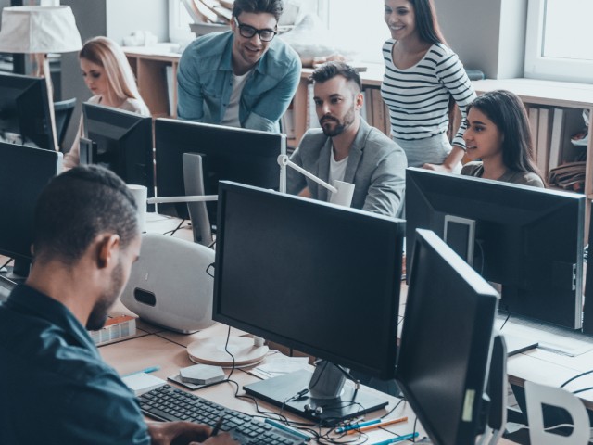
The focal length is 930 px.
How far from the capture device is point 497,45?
408 centimetres

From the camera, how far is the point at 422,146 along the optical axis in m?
3.66

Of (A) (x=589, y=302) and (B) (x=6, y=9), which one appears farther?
(B) (x=6, y=9)

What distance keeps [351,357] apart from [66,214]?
66 centimetres

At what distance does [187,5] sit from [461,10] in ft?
5.52

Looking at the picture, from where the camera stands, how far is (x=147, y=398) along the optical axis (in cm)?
200

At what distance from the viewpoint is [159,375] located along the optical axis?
84.4 inches

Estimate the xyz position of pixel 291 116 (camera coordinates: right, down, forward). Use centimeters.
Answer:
(-3, -53, 465)

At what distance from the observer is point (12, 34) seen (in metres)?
4.94

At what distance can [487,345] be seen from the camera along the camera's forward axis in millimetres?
1366

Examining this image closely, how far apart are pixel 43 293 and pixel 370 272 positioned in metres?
0.63

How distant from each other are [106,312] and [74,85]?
457 centimetres

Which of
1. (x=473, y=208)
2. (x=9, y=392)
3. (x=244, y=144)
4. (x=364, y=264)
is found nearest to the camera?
(x=9, y=392)

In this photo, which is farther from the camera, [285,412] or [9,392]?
[285,412]

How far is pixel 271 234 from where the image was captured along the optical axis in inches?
77.2

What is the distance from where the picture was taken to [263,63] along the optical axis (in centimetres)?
358

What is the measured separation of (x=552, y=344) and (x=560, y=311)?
0.60 feet

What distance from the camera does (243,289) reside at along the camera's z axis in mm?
2055

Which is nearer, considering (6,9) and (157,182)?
(157,182)

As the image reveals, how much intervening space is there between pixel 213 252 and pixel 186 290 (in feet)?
0.38

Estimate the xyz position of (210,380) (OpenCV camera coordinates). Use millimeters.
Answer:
(-193, 355, 2090)

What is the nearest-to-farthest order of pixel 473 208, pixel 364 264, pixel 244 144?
pixel 364 264
pixel 473 208
pixel 244 144

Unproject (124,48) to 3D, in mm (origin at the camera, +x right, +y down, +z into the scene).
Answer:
(-1014, -1025, 5484)
